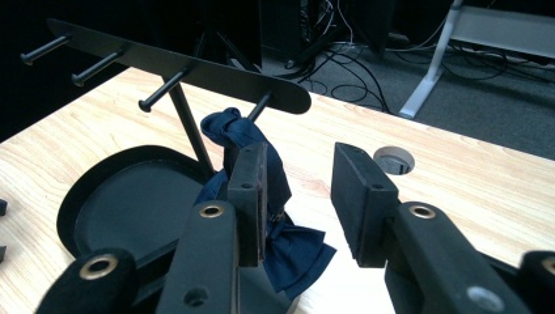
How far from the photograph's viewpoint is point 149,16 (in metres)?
1.235

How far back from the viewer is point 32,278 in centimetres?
29.7

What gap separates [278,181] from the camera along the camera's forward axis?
16.9cm

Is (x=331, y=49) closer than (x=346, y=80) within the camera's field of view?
No

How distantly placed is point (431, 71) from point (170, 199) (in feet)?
4.946

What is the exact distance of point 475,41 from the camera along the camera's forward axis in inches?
50.48

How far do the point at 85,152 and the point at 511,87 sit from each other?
1816 mm

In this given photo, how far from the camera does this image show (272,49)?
5.087 ft

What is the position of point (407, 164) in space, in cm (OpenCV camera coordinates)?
(16.8, 1.0, 36.4)

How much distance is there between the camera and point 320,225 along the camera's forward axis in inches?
12.02

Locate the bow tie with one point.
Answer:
[292, 244]

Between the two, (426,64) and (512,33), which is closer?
(512,33)

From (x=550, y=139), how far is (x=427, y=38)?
2.680 ft

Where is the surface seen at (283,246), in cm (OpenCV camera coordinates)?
(0.5, 6.4, 20.3)

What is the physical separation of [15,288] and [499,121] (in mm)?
1641

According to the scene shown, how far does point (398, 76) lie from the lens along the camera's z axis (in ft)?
5.159

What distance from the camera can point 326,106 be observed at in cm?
44.4

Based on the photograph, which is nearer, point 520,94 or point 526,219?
point 526,219
